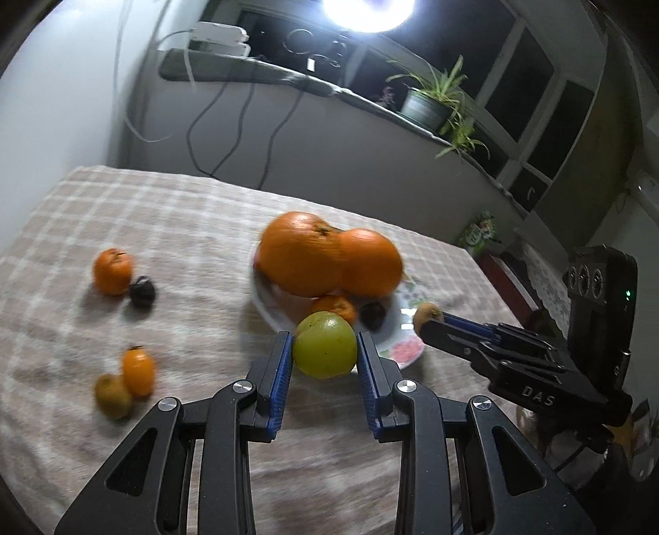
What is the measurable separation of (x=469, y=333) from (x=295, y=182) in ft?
1.95

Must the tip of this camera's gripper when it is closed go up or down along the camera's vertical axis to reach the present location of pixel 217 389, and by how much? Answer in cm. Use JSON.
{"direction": "down", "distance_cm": 4.0}

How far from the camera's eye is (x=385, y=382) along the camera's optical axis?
3.20 inches

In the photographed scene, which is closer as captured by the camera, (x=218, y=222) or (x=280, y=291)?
(x=280, y=291)

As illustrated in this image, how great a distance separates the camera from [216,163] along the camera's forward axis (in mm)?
524

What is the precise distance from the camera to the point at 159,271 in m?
0.19

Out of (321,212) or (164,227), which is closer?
(164,227)

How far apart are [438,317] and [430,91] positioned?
71.5 centimetres

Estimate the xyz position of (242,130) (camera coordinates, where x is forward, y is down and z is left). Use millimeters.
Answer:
(489, -326, 186)

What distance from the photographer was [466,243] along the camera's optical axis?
915 millimetres

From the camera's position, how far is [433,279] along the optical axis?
1.207 ft

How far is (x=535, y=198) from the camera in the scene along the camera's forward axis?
1.80m

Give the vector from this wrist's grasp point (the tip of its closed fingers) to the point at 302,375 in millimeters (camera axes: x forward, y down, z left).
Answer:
(44, 39, 16)

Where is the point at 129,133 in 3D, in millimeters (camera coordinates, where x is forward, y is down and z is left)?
(400, -338, 467)

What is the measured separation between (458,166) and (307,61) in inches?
22.27

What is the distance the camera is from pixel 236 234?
26.3cm

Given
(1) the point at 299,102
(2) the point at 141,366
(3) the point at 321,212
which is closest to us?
(2) the point at 141,366

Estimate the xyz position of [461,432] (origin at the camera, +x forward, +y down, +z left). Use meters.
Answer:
(0.061, 0.051, -0.044)

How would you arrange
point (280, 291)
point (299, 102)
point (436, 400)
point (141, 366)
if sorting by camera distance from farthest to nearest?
point (299, 102) > point (280, 291) > point (141, 366) > point (436, 400)

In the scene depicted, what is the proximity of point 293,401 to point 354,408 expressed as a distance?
46 mm

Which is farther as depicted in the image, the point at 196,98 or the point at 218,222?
the point at 196,98

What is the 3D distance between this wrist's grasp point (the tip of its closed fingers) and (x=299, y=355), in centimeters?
2.4

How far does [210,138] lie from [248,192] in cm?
28.1

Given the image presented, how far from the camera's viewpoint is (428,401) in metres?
0.07

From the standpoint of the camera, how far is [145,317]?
0.15 meters

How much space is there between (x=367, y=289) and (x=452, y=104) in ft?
2.25

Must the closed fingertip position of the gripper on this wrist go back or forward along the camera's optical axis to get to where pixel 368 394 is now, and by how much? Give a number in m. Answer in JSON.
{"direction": "back", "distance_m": 0.050}
